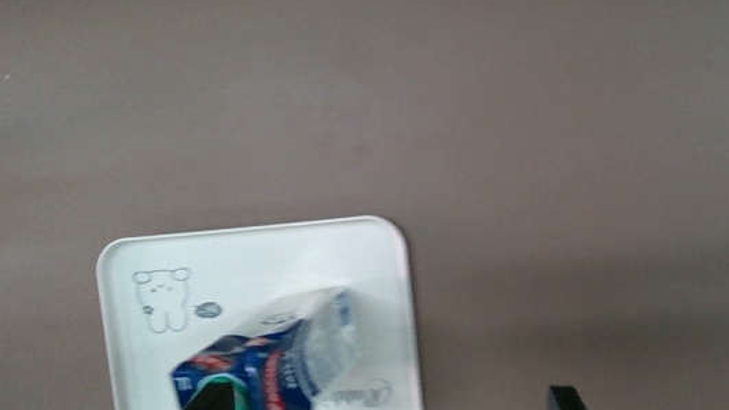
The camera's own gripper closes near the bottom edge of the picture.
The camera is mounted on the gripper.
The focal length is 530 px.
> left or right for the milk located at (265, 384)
The answer is left.
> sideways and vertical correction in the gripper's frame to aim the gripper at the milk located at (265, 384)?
It's 89 mm to the left and 67 mm down.
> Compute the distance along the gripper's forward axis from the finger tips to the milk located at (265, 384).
Approx. 153 mm.
